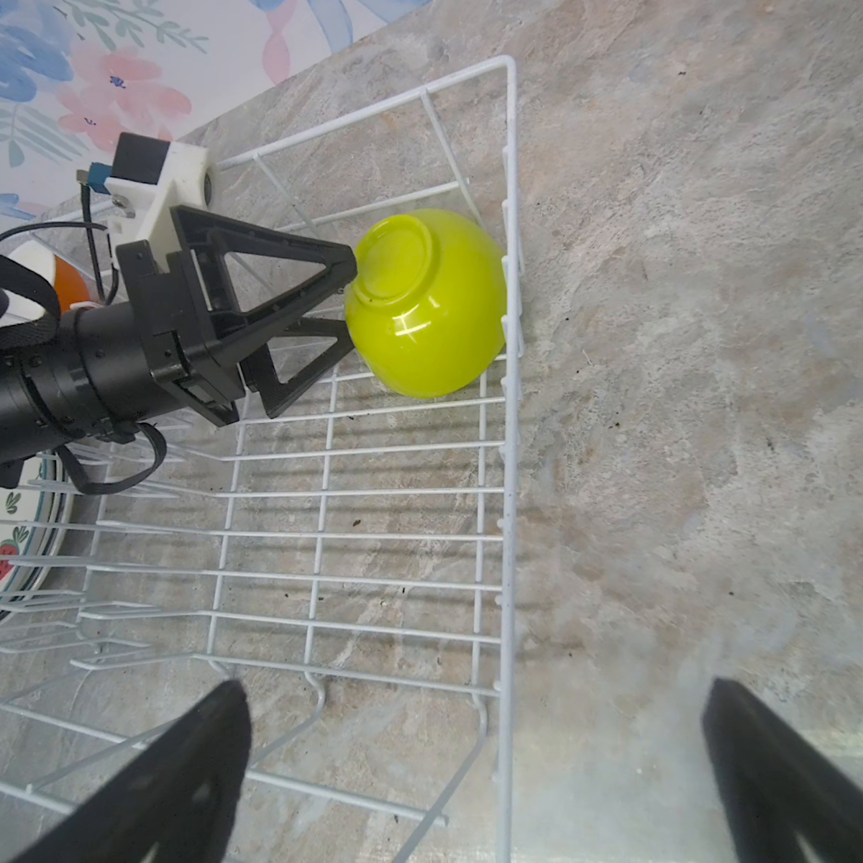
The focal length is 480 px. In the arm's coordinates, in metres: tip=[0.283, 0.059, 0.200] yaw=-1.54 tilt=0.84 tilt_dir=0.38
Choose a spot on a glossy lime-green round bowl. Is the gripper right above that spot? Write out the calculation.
Glossy lime-green round bowl: pixel (426, 295)
Going straight down, the gripper lands at: (598, 633)
Gap right in the image ≈ -0.067 m
Gap up in the image ≈ 0.163 m
Image right, in the arm's axes = (cos(yaw), sin(yaw)) = (cos(-1.54), sin(-1.54)) = (0.031, -1.000)
Image up, in the arm's axes = (-sin(yaw), cos(yaw)) = (1.000, 0.031)
Move = gap right × image right + gap up × image up = -0.067 × (0.031, -1.000) + 0.163 × (1.000, 0.031) = (0.161, 0.072) m
Target = tip + move = (0.283, 0.059) + (0.161, 0.072) = (0.444, 0.131) m
Distance to move = √(0.161² + 0.072²) = 0.176 m
Lined up (within 0.02 m)? 0.176 ≥ 0.02, so no
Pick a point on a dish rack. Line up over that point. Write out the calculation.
Dish rack: pixel (306, 562)
Going straight down, the gripper lands at: (598, 633)
Gap right in the image ≈ -0.199 m
Gap up in the image ≈ 0.041 m
Image right, in the arm's axes = (cos(yaw), sin(yaw)) = (cos(-1.54), sin(-1.54)) = (0.031, -1.000)
Image up, in the arm's axes = (-sin(yaw), cos(yaw)) = (1.000, 0.031)
Move = gap right × image right + gap up × image up = -0.199 × (0.031, -1.000) + 0.041 × (1.000, 0.031) = (0.035, 0.200) m
Target = tip + move = (0.283, 0.059) + (0.035, 0.200) = (0.318, 0.259) m
Distance to move = √(0.035² + 0.200²) = 0.203 m
Already lined up (within 0.02 m)? 0.203 ≥ 0.02, so no
